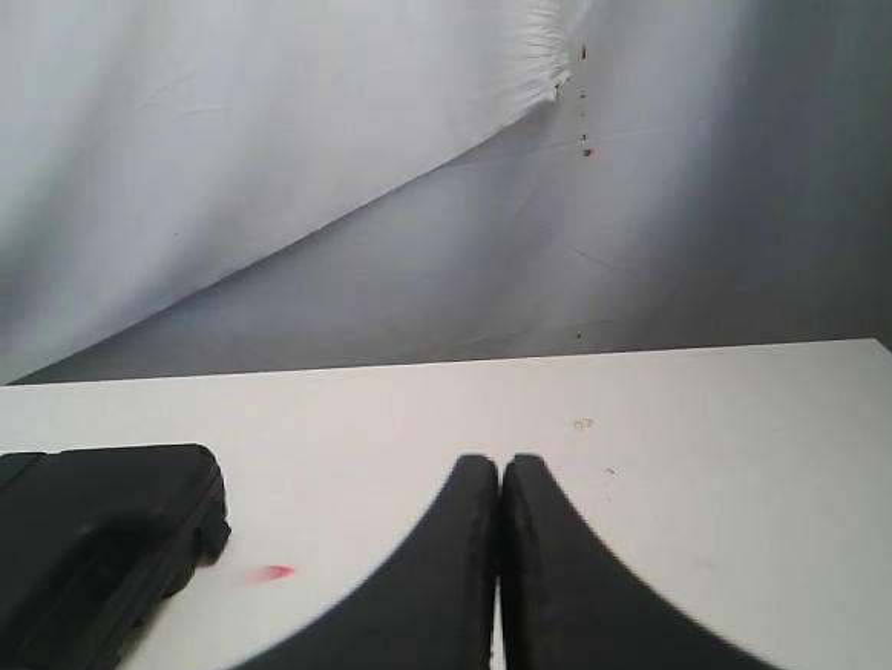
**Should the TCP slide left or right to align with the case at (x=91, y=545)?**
Left, as far as I can tell.

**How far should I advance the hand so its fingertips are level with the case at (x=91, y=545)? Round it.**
About 0.25 meters, forward only.

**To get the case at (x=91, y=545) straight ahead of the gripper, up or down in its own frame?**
Shift down.

